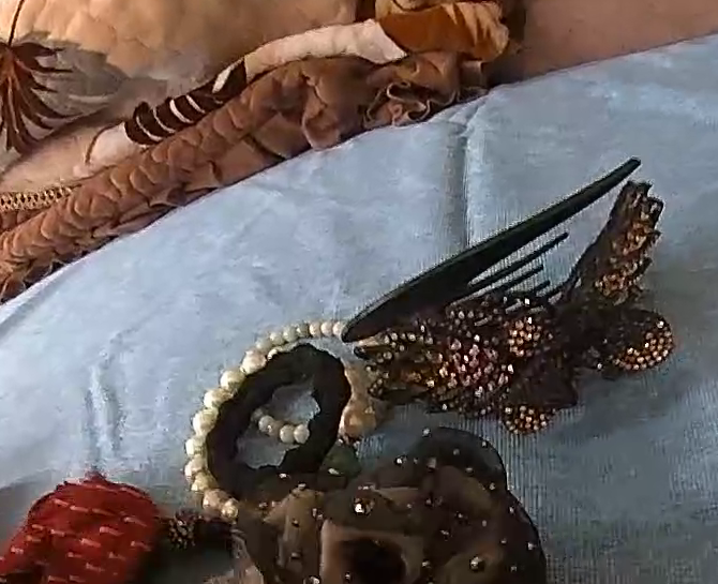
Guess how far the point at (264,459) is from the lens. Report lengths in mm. 201 millimeters
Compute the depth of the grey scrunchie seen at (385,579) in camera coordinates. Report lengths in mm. 103 millimeters
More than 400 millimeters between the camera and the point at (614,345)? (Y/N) N
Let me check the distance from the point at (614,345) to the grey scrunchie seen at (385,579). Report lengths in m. 0.096 meters
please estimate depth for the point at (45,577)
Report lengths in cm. 15.9 centimeters
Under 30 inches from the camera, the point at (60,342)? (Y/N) Y
